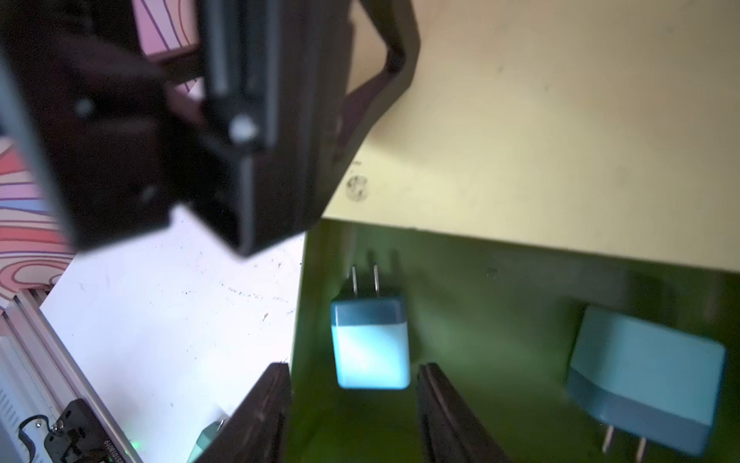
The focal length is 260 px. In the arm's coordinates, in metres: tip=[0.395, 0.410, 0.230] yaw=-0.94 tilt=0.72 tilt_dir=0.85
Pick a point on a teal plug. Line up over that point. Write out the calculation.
Teal plug: pixel (370, 344)
Spot straight below the gripper: (376, 354)
Error right in the picture ~ -0.004 m
Error up in the picture ~ 0.005 m
Picture right, in the arm's axes = (cos(yaw), sin(yaw)) = (cos(-0.94), sin(-0.94)) = (0.590, -0.808)
Picture up, in the arm's axes = (-sin(yaw), cos(yaw)) = (0.808, 0.590)
Move = error right * picture right + error up * picture up = -0.004 * (0.590, -0.808) + 0.005 * (0.808, 0.590) = (0.002, 0.006) m
Goal = tip + move = (0.395, 0.410) + (0.002, 0.006) = (0.397, 0.416) m
Length of the move = sqrt(0.002**2 + 0.006**2) = 0.006 m
Lined up to begin with (within 0.02 m)? 0.006 < 0.02, so yes
